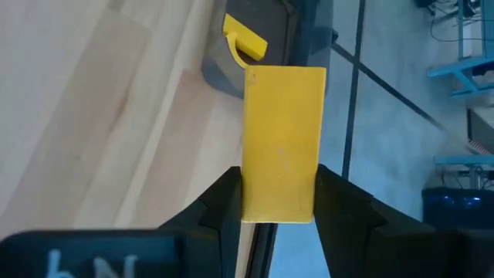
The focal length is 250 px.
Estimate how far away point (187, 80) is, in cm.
29.3
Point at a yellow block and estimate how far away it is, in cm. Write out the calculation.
Location: (282, 144)
Edge pixels: (279, 221), (285, 66)
Size in pixels = sqrt((285 - 279)^2 + (221 - 66)^2) = 155 px
True size ≈ 6.0 cm
Distance = focal length * true size / size in pixels = 250 * 6.0 / 155 = 9.7 cm
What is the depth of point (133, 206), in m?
0.244
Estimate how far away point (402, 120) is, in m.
2.217
